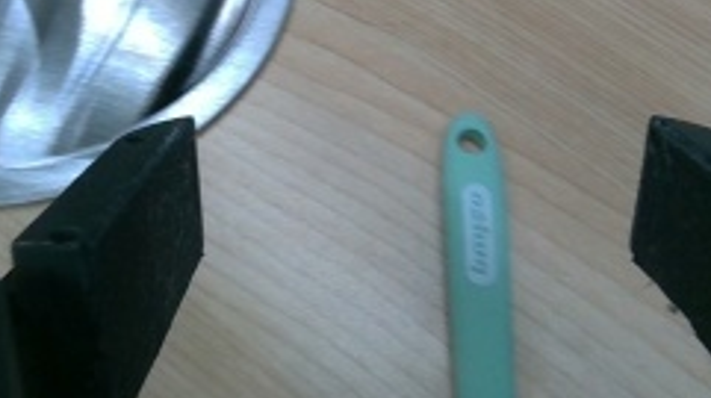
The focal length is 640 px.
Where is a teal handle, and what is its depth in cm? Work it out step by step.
Position in the image: (476, 207)
Edge pixels: (450, 292), (509, 289)
Apparent size = √((509 − 450)² + (292 − 289)²) = 59 px
True size ≈ 1.4 cm
Distance = focal length × true size ÷ apparent size = 640 × 1.4 ÷ 59 = 15.2 cm
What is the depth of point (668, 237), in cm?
9.1
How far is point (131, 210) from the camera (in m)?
0.074
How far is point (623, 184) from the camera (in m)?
0.165
